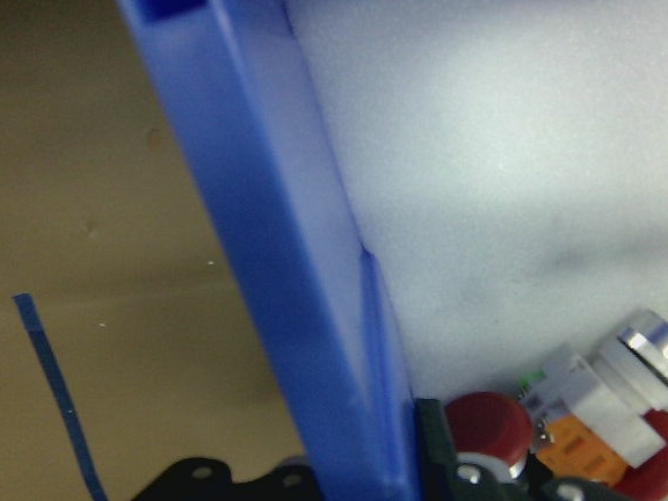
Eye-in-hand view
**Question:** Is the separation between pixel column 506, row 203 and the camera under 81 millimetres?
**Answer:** no

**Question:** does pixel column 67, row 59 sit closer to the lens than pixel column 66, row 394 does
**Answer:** yes

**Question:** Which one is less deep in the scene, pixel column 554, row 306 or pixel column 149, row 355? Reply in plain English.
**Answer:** Looks like pixel column 554, row 306.

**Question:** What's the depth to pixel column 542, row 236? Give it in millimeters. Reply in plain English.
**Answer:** Somewhere near 189 millimetres.

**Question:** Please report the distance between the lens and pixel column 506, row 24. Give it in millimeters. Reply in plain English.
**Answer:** Pixel column 506, row 24 sits about 173 millimetres away.

